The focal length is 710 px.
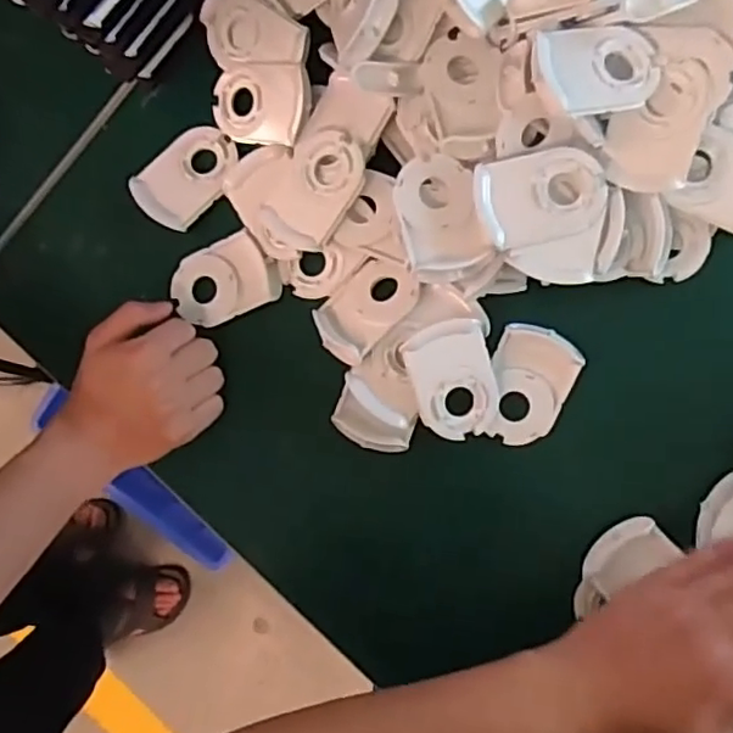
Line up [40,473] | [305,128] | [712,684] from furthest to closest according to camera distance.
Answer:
[305,128]
[40,473]
[712,684]

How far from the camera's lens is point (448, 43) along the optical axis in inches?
19.07

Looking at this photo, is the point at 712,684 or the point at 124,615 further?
the point at 124,615

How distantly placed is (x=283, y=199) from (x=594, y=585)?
34.6cm

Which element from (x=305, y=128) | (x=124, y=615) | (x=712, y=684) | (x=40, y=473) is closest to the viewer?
(x=712, y=684)

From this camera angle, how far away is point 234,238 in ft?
1.754

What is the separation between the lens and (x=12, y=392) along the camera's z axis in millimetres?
1525

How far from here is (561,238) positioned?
465 millimetres

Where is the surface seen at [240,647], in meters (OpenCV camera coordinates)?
(-0.252, 0.562, 1.426)

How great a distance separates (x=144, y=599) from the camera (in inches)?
54.13

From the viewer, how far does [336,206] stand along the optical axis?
501 mm

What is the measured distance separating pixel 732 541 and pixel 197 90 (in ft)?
1.621

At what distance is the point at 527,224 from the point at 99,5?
320 mm

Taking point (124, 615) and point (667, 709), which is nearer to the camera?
point (667, 709)

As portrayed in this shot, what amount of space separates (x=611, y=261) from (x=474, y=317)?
3.84 inches

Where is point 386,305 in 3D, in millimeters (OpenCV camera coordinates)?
(15, -45, 517)

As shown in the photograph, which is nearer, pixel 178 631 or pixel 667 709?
pixel 667 709

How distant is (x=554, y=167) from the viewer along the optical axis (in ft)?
1.519

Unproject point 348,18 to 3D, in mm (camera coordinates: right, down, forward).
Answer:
(-12, -237, 485)

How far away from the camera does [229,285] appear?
540mm

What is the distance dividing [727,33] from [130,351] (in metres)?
0.443

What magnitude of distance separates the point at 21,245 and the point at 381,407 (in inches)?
12.75

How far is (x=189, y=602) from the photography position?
4.639 feet
